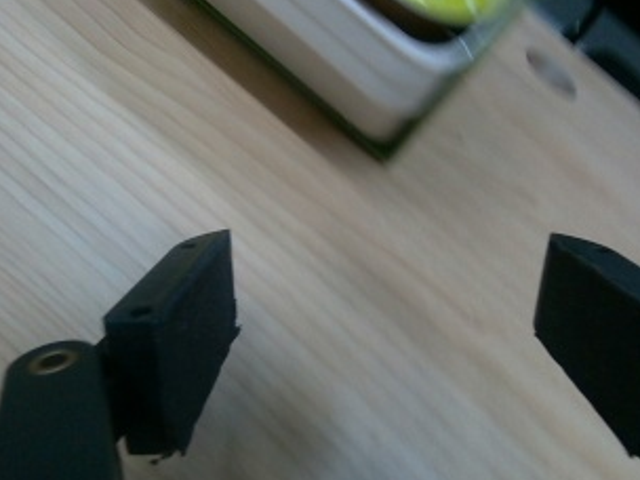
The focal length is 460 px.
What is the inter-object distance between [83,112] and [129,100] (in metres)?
0.016

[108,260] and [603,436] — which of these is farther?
[603,436]

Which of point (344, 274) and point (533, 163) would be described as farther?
point (533, 163)

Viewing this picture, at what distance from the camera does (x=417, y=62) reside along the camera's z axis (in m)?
0.122

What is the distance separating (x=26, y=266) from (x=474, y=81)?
0.250 metres

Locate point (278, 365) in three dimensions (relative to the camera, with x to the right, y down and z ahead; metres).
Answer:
(-0.011, 0.034, 0.126)

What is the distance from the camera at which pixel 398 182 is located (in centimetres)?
19.0

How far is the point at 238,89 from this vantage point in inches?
7.00

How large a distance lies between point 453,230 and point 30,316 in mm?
148

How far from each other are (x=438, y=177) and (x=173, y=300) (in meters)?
0.158

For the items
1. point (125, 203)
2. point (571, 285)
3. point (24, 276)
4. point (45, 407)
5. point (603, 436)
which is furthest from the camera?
point (603, 436)

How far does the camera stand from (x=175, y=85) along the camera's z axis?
165 mm

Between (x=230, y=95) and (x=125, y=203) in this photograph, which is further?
(x=230, y=95)

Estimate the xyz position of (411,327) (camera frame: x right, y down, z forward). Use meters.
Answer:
(0.031, 0.029, 0.152)

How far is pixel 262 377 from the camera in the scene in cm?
12.3

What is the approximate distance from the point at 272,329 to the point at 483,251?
0.337 feet

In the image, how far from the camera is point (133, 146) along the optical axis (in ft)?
0.472

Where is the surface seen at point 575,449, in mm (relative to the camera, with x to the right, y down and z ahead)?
(89, 73, 154)

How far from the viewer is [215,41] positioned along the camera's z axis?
18.7 cm

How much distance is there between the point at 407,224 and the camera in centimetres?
17.8

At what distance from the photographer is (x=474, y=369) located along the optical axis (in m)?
0.155

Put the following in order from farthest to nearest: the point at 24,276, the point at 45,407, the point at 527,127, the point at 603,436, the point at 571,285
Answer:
the point at 527,127, the point at 603,436, the point at 24,276, the point at 571,285, the point at 45,407

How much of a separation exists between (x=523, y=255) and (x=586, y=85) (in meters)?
0.236
